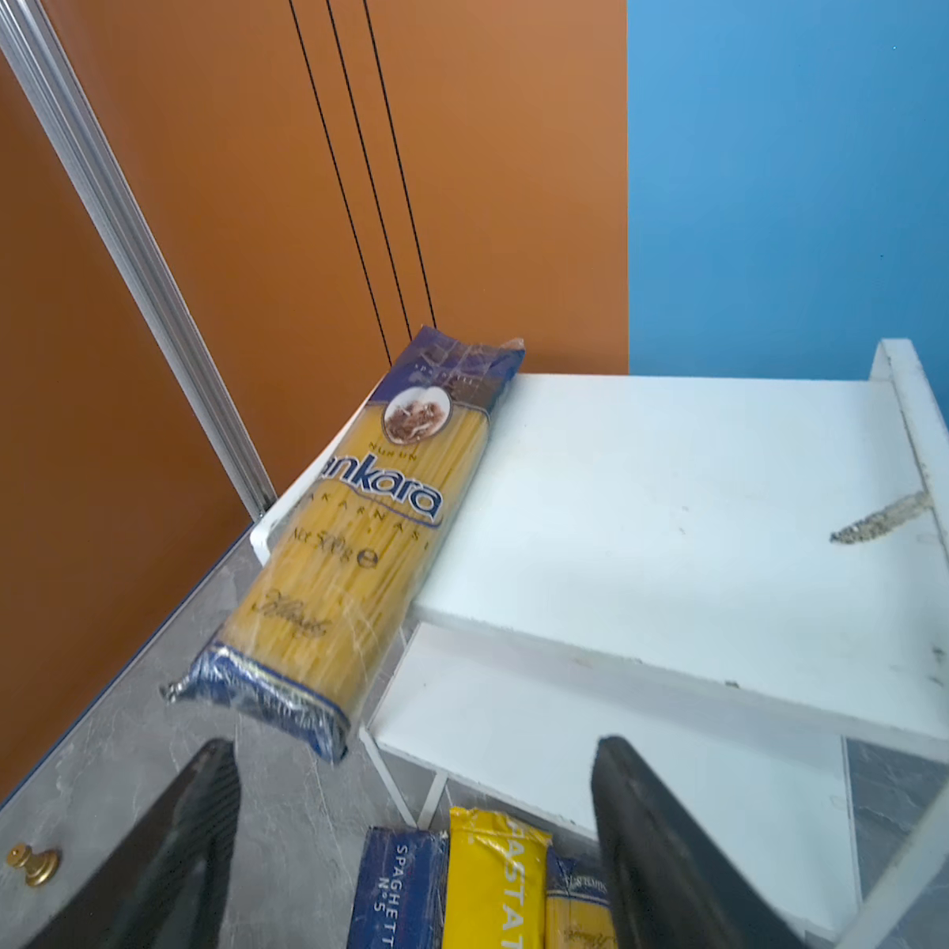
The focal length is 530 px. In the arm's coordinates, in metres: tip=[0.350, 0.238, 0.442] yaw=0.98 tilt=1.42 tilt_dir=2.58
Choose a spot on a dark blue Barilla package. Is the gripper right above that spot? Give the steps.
Dark blue Barilla package: pixel (402, 878)
Where the gripper would land: (506, 946)
Gap right in the picture ≈ -0.115 m
Gap up in the picture ≈ 0.123 m
Picture right, in the arm's axes = (cos(yaw), sin(yaw)) = (cos(0.98), sin(0.98)) = (0.557, 0.830)
Picture up, in the arm's axes = (-sin(yaw), cos(yaw)) = (-0.830, 0.557)
Move = gap right × picture right + gap up × picture up = -0.115 × (0.557, 0.830) + 0.123 × (-0.830, 0.557) = (-0.166, -0.027) m
Target = tip + move = (0.350, 0.238) + (-0.166, -0.027) = (0.184, 0.211) m
Length of the move = √((-0.166)² + (-0.027)²) = 0.168 m
Lined up (within 0.02 m)? 0.168 ≥ 0.02, so no
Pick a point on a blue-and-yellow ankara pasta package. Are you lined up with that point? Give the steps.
Blue-and-yellow ankara pasta package: pixel (291, 660)
Where the gripper would land: (506, 946)
Gap right in the picture ≈ -0.069 m
Gap up in the picture ≈ 0.078 m
Picture right, in the arm's axes = (cos(yaw), sin(yaw)) = (cos(0.98), sin(0.98)) = (0.557, 0.830)
Picture up, in the arm's axes = (-sin(yaw), cos(yaw)) = (-0.830, 0.557)
Move = gap right × picture right + gap up × picture up = -0.069 × (0.557, 0.830) + 0.078 × (-0.830, 0.557) = (-0.103, -0.014) m
Target = tip + move = (0.350, 0.238) + (-0.103, -0.014) = (0.247, 0.224) m
Length of the move = √((-0.103)² + (-0.014)²) = 0.104 m
Lined up (within 0.02 m)? 0.104 ≥ 0.02, so no
